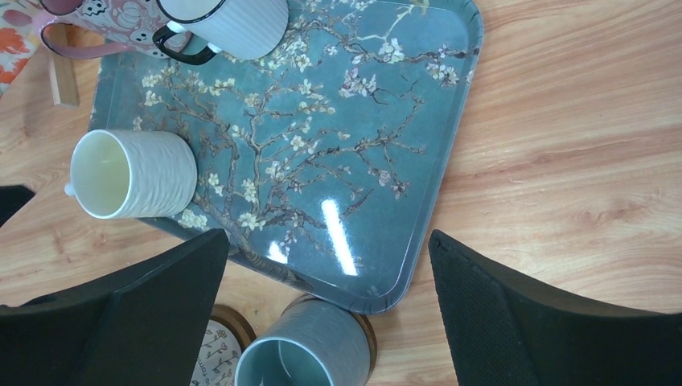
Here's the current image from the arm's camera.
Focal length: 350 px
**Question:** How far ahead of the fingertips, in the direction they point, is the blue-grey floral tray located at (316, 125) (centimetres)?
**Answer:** 19.9 centimetres forward.

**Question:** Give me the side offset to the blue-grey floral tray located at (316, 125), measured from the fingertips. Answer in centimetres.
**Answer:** For the blue-grey floral tray located at (316, 125): 1.7 centimetres left.

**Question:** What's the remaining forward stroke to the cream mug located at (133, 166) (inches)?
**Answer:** About 5.9 inches, forward only.

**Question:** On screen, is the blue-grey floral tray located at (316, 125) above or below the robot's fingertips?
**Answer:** The blue-grey floral tray located at (316, 125) appears above the robot's fingertips in the photo.

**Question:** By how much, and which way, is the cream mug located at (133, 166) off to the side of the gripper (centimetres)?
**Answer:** My estimate is 19.1 centimetres left.

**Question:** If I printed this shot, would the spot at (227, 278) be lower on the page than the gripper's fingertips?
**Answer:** Yes.

